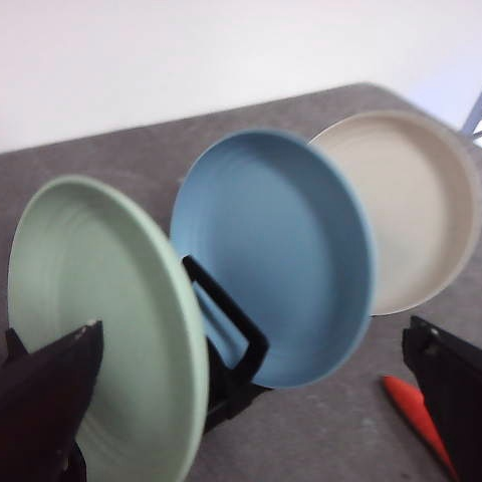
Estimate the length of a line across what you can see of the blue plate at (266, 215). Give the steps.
Physical size: about 20.0 cm
Edge pixels: (219, 143), (345, 359)
Apparent size = sqrt((345 - 219)^2 + (359 - 143)^2) = 250 px
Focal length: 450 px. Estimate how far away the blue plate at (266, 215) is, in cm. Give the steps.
Depth = focal length * physical size / apparent size = 450 * 20.0 / 250 = 36.0 cm
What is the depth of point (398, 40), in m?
0.969
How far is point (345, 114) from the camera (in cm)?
85.5
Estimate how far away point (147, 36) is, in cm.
60.3
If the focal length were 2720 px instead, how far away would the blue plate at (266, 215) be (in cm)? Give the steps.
Depth = focal length * physical size / apparent size = 2720 * 20.0 / 250 = 217.6 cm
